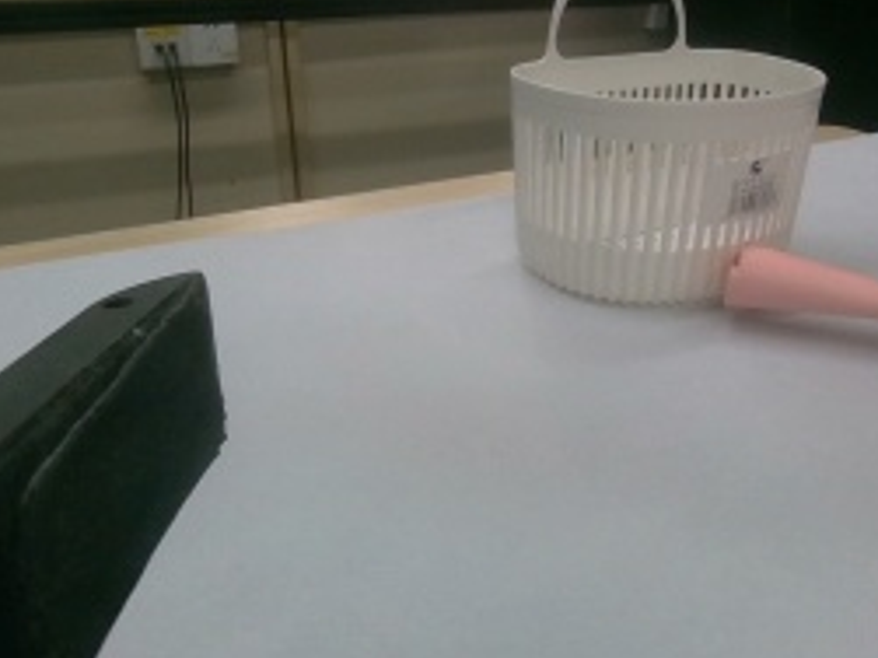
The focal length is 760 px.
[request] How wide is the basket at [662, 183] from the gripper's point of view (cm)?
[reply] 14.2 centimetres
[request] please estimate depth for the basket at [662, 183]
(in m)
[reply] 0.332 metres
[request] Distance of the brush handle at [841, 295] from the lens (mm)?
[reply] 321 millimetres
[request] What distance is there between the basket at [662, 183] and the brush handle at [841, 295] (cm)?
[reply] 8.9 centimetres
